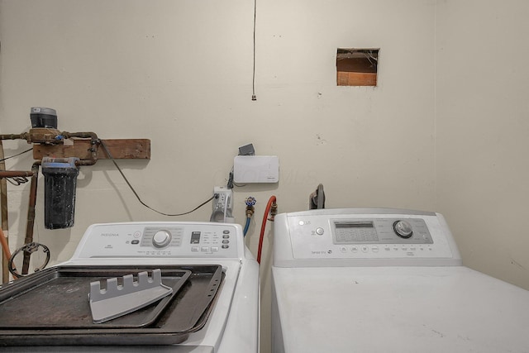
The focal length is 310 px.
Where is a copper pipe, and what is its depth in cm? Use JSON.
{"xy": [30, 215], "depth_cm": 133.8}
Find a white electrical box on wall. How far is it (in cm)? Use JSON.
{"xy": [256, 169], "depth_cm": 139.5}
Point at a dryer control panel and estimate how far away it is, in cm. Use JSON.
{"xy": [363, 238], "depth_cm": 102.8}
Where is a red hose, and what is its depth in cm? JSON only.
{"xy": [264, 226], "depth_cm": 133.7}
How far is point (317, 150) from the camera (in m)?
1.419
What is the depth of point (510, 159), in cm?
104.9
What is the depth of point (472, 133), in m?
1.211
